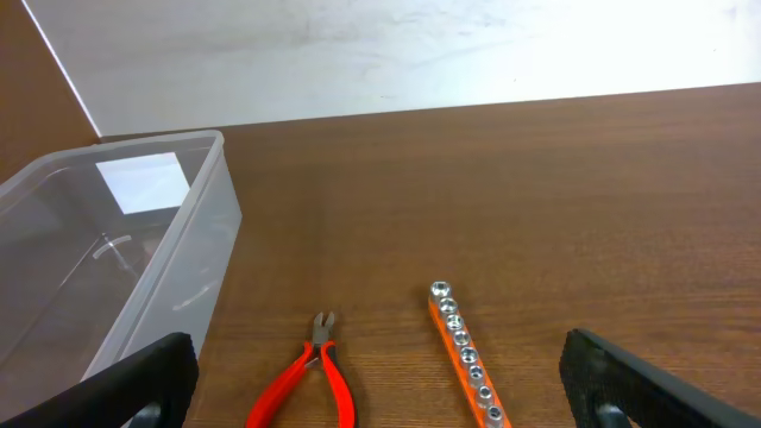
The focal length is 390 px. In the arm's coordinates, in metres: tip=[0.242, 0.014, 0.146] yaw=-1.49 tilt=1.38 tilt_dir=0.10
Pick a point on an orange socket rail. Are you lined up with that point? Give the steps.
Orange socket rail: pixel (466, 354)
Going straight down, the gripper lands: below the picture
Offset right in the picture ≈ 0.040 m
Offset up in the picture ≈ 0.088 m
Picture right, in the arm's axes = (cos(yaw), sin(yaw)) = (cos(-1.49), sin(-1.49)) = (0.081, -0.997)
Picture up, in the arm's axes = (-sin(yaw), cos(yaw)) = (0.997, 0.081)
Move = offset right × picture right + offset up × picture up = 0.040 × (0.081, -0.997) + 0.088 × (0.997, 0.081) = (0.091, -0.033) m
Target = tip + move = (0.242, 0.014) + (0.091, -0.033) = (0.333, -0.019) m
Length of the move = √(0.091² + (-0.033)²) = 0.097 m
Lined up (within 0.02 m)? 0.097 ≥ 0.02, so no
